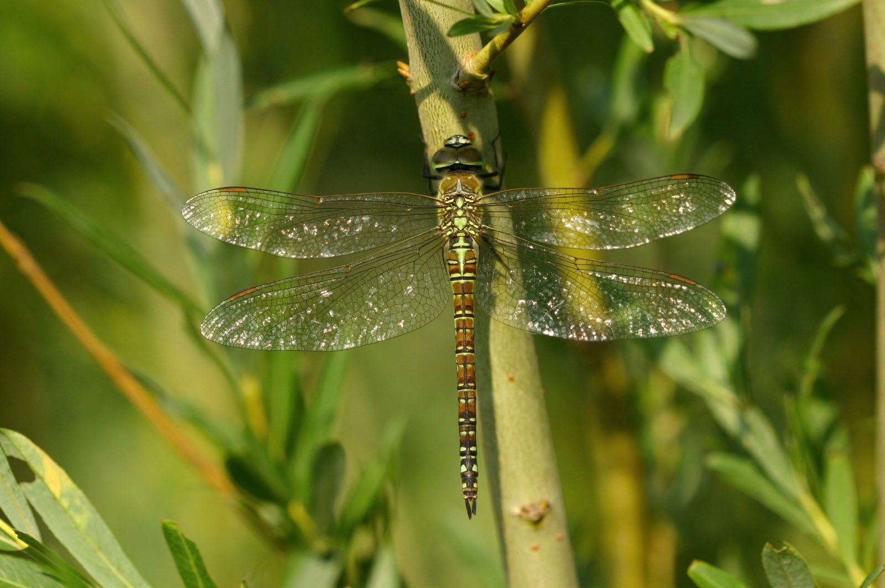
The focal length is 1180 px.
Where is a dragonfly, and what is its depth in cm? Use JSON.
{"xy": [461, 268], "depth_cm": 21.0}
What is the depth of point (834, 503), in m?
0.179
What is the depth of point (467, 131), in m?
0.161
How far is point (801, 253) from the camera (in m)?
0.271
